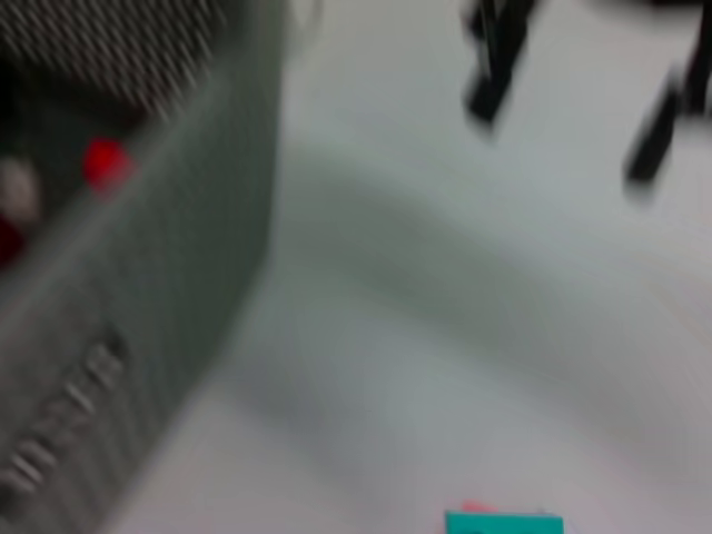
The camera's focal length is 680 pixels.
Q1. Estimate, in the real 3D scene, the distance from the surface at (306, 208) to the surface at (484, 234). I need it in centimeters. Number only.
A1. 11.2

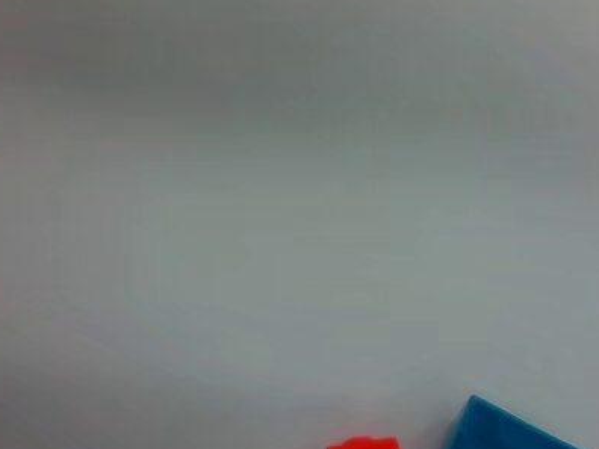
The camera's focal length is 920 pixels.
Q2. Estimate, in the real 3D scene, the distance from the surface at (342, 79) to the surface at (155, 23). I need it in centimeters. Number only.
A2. 5.0

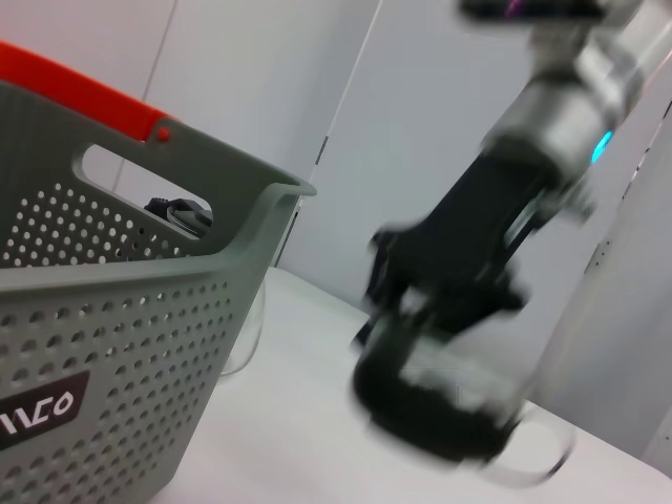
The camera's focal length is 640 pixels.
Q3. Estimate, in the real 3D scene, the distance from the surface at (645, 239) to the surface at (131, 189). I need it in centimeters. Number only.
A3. 64.0

